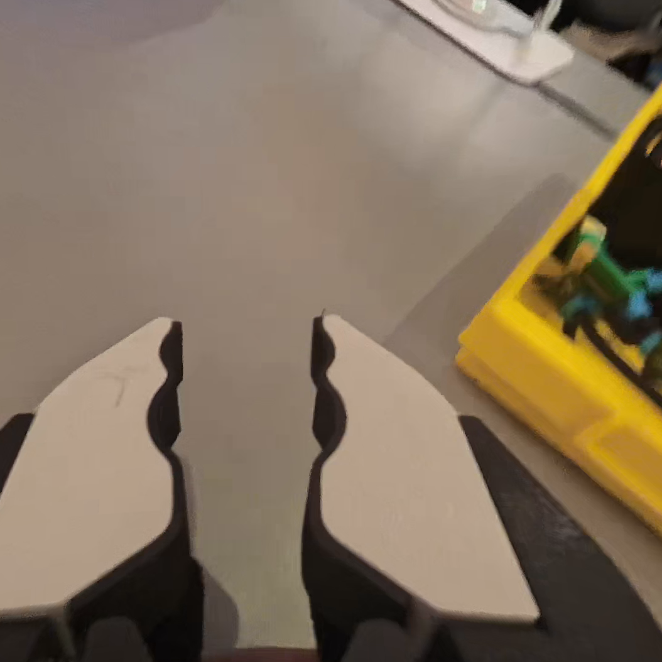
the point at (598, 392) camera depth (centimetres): 21
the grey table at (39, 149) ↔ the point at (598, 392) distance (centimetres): 27
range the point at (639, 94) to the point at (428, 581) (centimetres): 71
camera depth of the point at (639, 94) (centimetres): 63
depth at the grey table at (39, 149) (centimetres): 24
